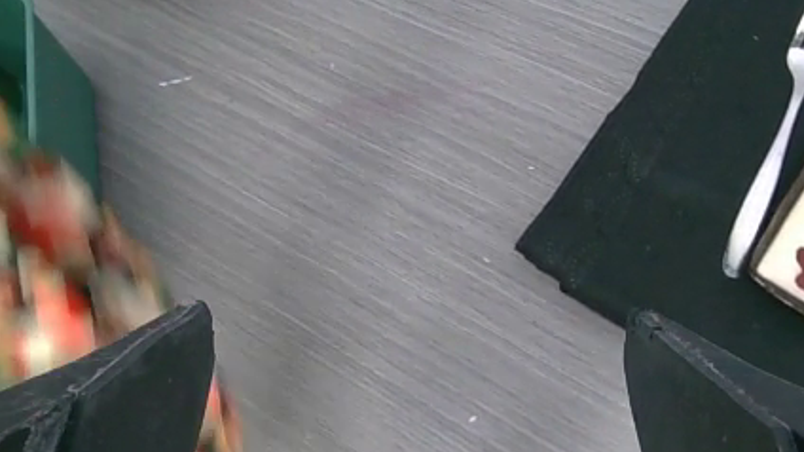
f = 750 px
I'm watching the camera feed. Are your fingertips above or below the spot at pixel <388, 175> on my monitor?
Below.
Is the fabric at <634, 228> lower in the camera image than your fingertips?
Nope.
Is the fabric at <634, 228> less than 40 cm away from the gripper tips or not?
Yep.
